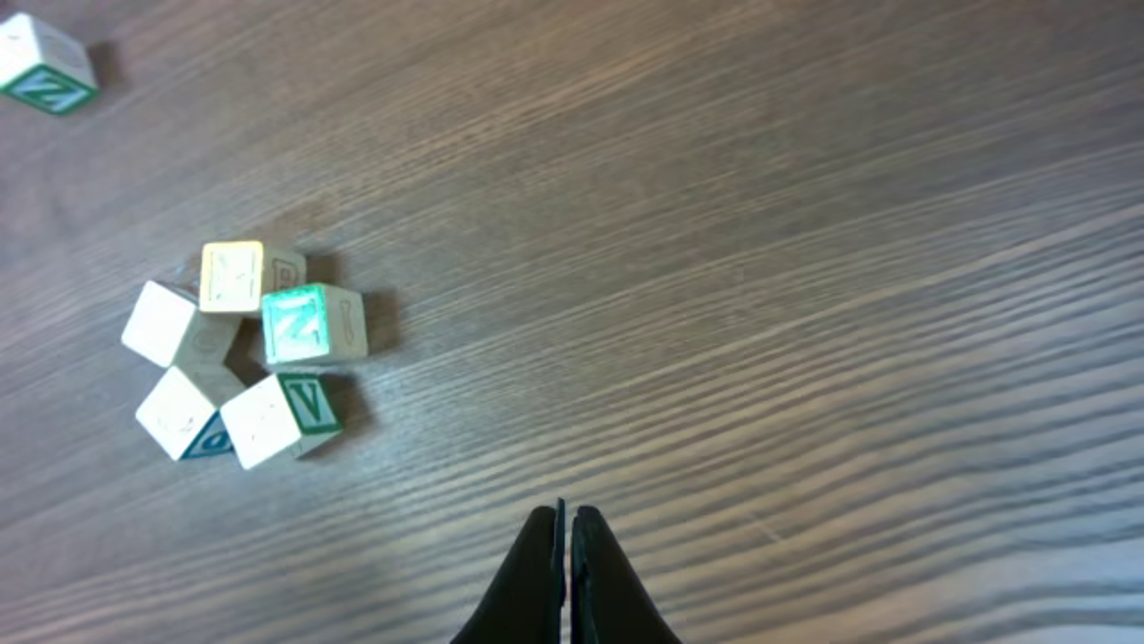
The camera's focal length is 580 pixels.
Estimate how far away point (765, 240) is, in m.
0.228
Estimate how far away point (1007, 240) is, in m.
0.210
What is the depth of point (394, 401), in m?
0.255
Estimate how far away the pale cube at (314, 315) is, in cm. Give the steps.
Physical size ≈ 3.1 cm
Edge pixels: (313, 285), (316, 361)
Size in pixels = sqrt((316 - 313)^2 + (361 - 285)^2) = 76 px
Depth = focal length * physical size / size in pixels = 580 * 3.1 / 76 = 23.7 cm
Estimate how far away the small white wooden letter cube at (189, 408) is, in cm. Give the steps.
Physical size ≈ 3.8 cm
Edge pixels: (189, 367), (189, 457)
Size in pixels = 457 - 367 = 90 px
Depth = focal length * physical size / size in pixels = 580 * 3.8 / 90 = 24.5 cm
